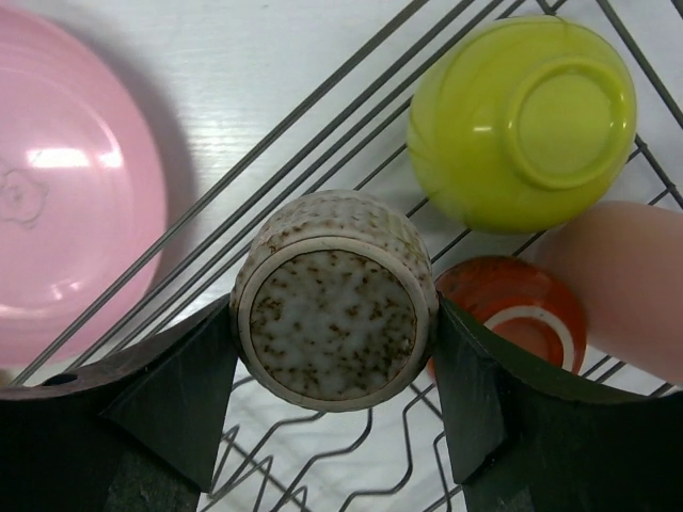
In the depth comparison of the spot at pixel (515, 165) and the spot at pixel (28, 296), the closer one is the spot at pixel (515, 165).
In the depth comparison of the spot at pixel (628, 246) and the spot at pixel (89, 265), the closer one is the spot at pixel (628, 246).
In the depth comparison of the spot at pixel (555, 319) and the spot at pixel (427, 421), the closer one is the spot at pixel (555, 319).
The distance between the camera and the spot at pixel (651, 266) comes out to 166 mm.
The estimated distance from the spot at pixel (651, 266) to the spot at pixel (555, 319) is 43 mm.
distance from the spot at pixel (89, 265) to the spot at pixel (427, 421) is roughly 237 mm
